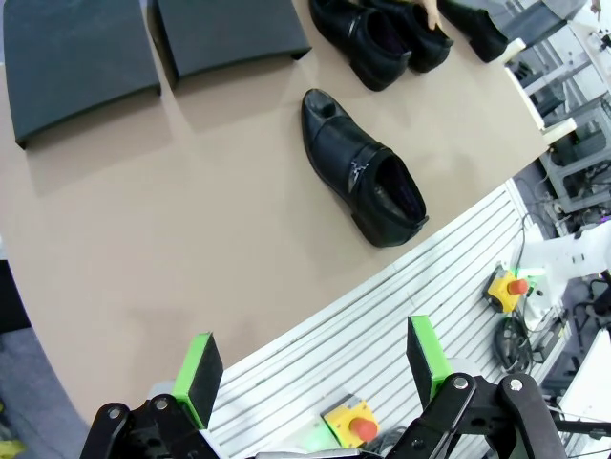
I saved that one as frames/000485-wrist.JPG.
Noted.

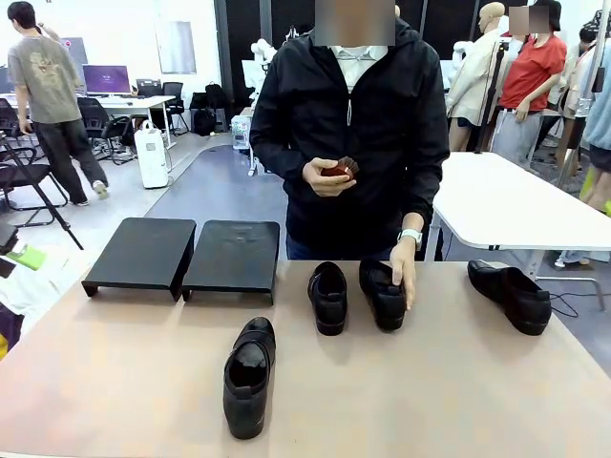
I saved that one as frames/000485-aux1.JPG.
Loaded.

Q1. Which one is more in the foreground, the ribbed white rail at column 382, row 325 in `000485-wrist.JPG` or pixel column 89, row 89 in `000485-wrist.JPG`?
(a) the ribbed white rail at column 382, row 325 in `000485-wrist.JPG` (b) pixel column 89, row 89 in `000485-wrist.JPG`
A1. b

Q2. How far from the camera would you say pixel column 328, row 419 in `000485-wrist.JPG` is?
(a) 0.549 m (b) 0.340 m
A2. a

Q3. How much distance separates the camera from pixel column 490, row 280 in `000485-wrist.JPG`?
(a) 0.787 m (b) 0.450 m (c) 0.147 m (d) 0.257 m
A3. a

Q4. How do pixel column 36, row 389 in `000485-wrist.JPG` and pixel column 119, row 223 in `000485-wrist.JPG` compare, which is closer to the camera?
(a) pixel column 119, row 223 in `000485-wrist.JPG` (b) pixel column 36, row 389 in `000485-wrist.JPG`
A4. a

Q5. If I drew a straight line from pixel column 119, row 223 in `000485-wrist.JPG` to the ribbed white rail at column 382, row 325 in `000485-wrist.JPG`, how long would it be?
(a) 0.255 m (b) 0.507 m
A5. b

